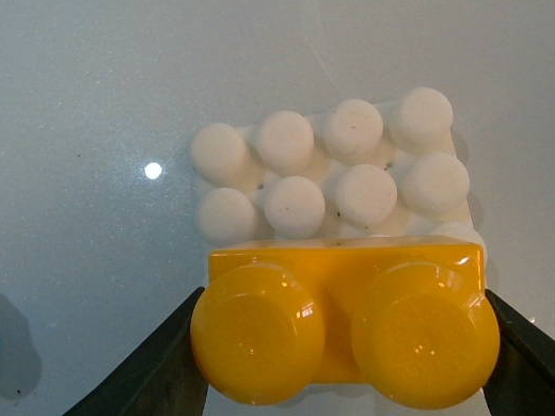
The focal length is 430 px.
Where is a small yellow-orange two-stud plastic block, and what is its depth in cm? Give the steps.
Location: (391, 314)
Opposite edges: (191, 322), (496, 322)
Span in pixels = 496 - 191 = 305 px
Actual span: about 5.7 cm
Distance from the camera = focal length * actual span / span in pixels = 430 * 5.7 / 305 = 8.0 cm
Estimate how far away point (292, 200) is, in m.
0.177
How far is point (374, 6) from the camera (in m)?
0.223
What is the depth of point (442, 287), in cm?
7.5
